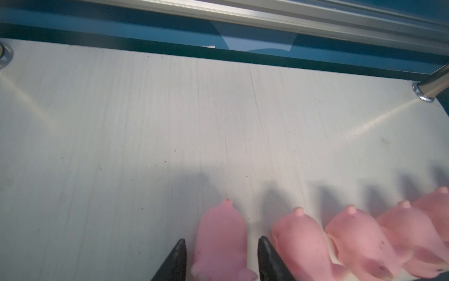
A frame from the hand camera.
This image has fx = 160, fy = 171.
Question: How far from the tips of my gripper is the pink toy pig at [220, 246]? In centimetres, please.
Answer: 1.1 cm.

